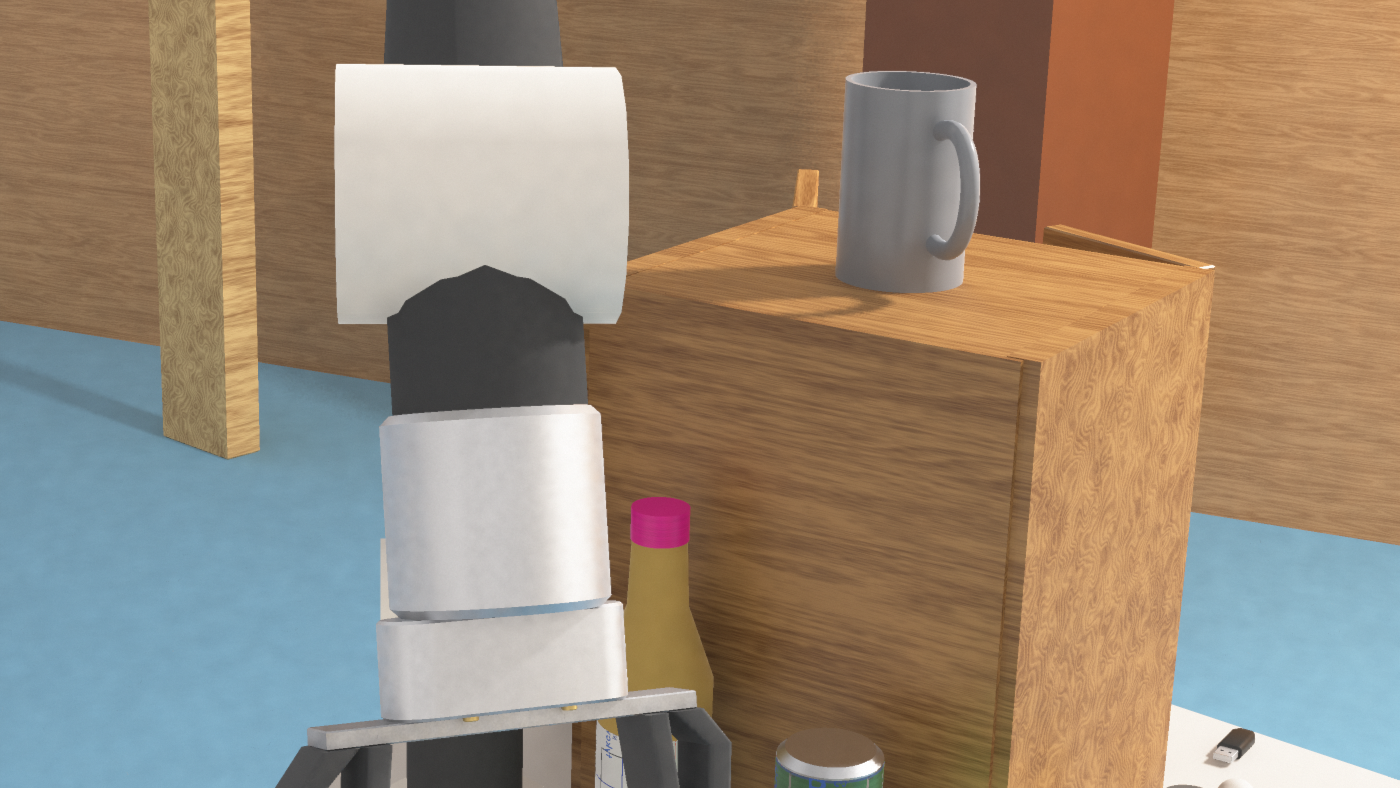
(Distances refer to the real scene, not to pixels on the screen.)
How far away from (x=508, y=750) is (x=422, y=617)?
53.2cm

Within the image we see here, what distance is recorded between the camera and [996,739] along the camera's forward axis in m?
1.139

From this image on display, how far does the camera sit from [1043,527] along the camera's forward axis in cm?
112.0

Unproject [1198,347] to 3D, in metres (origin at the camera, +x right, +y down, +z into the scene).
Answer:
(0.276, -0.026, 1.273)

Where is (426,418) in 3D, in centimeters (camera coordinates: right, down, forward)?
(-8.5, 0.8, 71.1)

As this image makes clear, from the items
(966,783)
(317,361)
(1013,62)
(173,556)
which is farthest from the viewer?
(317,361)

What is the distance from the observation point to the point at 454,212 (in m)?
0.702

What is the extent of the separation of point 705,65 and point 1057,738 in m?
3.210

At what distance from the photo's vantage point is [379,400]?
463.4 centimetres

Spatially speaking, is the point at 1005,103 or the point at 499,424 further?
the point at 1005,103

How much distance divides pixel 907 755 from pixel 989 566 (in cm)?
11.7

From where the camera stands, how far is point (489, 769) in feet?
4.021

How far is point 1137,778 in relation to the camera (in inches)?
51.92

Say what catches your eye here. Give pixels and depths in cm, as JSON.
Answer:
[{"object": "mug", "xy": [907, 181], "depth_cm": 118.5}]

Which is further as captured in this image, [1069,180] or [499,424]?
[1069,180]

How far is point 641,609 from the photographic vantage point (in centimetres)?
116.2

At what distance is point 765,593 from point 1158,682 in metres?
0.272

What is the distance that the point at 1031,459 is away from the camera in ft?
3.587
